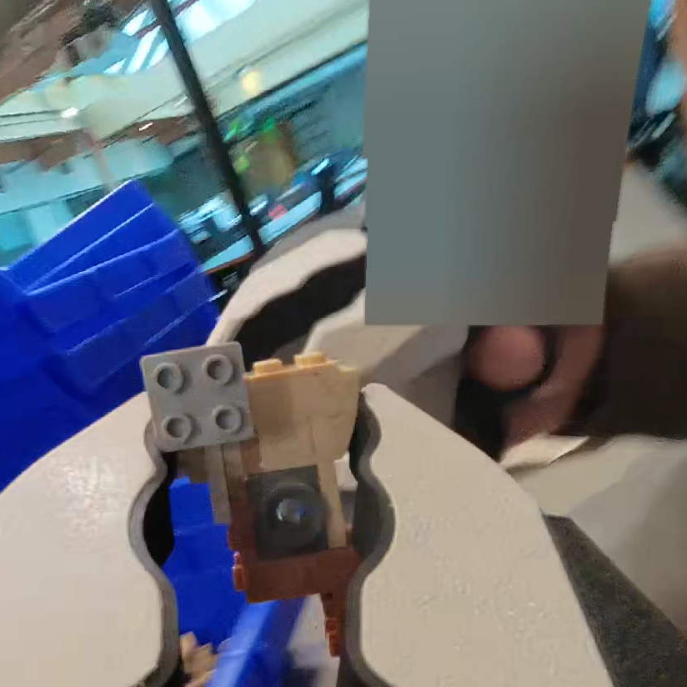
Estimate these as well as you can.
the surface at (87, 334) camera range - 38cm
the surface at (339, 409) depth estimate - 12cm
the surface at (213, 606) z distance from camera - 34cm
